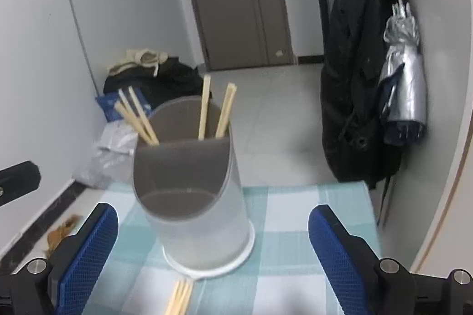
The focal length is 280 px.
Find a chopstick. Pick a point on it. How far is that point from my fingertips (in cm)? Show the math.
Where the fingertips would meet: at (217, 207), depth ~ 12.9 cm
Chopstick: at (226, 104), depth ~ 26.9 cm
Forward = object depth - fingertip depth = 26.9 - 12.9 = 14.0 cm
Right of the fingertips ~ 1.0 cm
Down from the fingertips ~ -6.1 cm
Distance = sqrt(forward**2 + right**2 + down**2) = sqrt(14.0**2 + 1.0**2 + (-6.1)**2) = 15.3 cm
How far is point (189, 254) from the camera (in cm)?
27.0
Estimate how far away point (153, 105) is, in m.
1.365
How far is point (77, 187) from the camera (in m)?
1.220
